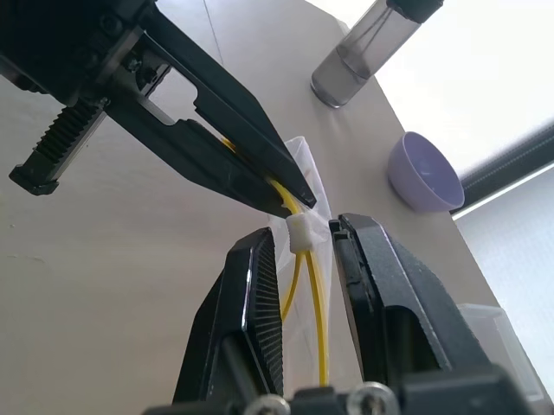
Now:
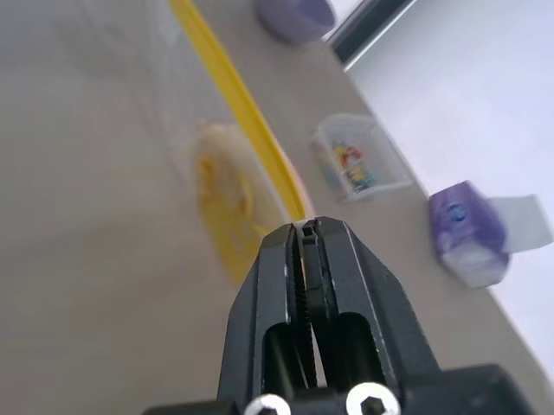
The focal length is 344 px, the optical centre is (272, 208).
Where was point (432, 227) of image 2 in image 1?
out of view
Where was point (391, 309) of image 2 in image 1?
on the gripper
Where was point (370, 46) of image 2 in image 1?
[487, 210]
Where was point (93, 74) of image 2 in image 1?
hidden
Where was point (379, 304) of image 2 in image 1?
on the gripper
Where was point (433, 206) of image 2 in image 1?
out of view
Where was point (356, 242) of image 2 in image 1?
on the gripper
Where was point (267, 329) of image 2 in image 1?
on the gripper
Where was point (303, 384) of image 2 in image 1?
on the gripper
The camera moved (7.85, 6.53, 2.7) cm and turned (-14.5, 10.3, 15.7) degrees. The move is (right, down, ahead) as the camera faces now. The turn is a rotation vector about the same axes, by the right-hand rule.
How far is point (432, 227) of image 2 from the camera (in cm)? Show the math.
Same point in image 1: out of view, so can't triangulate
Depth by eye ≈ 50.6 cm
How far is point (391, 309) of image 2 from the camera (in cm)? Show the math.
Same point in image 1: it moves with the camera, so can't triangulate
Depth by eye ≈ 6.2 cm
